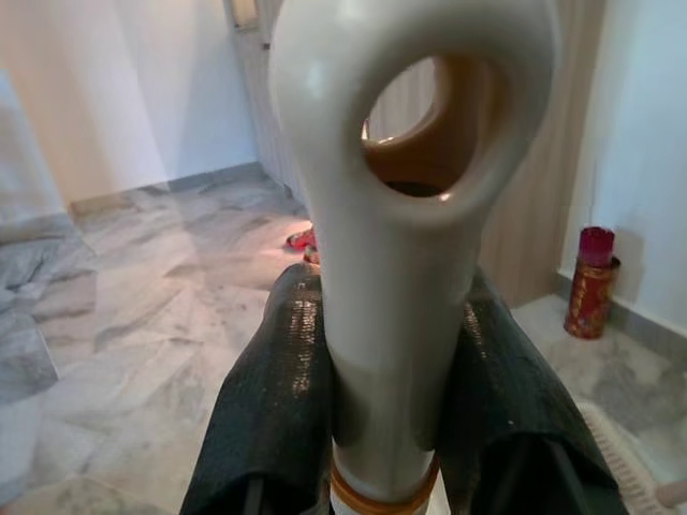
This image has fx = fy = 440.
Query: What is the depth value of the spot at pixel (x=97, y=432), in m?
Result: ~1.036 m.
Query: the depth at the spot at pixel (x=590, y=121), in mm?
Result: ~1098 mm.
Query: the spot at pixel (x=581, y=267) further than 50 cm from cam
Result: Yes.
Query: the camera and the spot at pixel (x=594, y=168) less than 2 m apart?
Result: Yes.
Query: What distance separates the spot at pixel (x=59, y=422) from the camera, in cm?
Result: ~107.7 cm.
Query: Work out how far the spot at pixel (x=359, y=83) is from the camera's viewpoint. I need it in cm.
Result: ~6.4 cm.
